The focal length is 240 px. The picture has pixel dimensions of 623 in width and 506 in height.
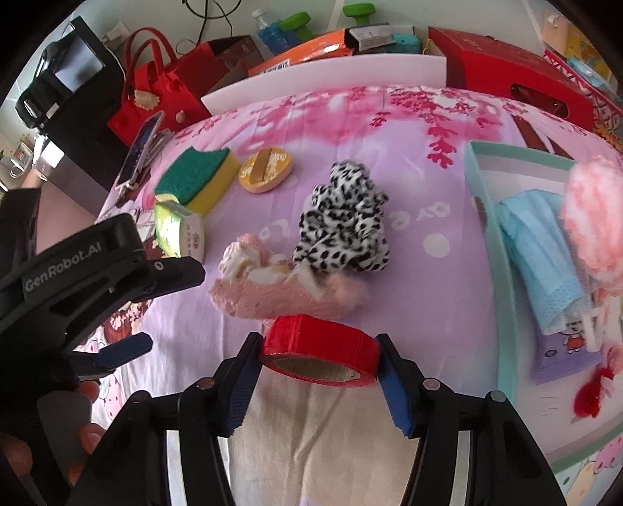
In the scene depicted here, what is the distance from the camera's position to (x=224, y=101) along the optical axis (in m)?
0.317

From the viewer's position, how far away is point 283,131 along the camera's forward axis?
0.765 ft

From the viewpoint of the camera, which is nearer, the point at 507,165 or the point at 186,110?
the point at 507,165

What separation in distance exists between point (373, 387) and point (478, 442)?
3.01 inches

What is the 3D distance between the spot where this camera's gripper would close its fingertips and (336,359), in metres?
0.045

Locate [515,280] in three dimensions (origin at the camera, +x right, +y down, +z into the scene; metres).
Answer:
(0.132, 0.004, 0.117)

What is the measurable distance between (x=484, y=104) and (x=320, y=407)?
1.168 feet

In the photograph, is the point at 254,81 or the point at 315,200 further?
the point at 254,81

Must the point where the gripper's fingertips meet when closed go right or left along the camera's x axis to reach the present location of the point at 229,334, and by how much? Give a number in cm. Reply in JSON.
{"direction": "left", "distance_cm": 6.3}

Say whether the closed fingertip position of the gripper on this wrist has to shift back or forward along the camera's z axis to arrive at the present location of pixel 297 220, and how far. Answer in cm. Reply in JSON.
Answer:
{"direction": "forward", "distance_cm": 5.3}

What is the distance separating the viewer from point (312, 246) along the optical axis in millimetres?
133

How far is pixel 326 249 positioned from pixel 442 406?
3.41 inches

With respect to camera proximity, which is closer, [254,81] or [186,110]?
[254,81]

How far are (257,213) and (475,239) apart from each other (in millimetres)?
172

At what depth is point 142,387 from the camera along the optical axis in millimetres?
164

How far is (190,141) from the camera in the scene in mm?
301

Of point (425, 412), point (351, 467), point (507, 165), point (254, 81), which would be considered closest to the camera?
point (425, 412)

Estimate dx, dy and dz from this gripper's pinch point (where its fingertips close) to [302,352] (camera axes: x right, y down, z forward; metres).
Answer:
(-0.006, -0.008, -0.046)

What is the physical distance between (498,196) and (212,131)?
368 millimetres

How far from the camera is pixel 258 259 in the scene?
0.454ft

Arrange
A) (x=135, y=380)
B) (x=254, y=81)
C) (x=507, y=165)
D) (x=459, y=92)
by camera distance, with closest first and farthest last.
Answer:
(x=507, y=165), (x=135, y=380), (x=459, y=92), (x=254, y=81)

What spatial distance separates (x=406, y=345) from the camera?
0.127 meters

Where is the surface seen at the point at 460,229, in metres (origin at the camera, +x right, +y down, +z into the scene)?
(0.101, -0.032, 0.143)

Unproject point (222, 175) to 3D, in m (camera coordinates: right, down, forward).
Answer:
(-0.090, -0.096, 0.206)

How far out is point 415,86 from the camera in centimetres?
22.2

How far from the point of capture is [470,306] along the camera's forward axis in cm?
12.3

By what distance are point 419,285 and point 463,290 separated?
0.030m
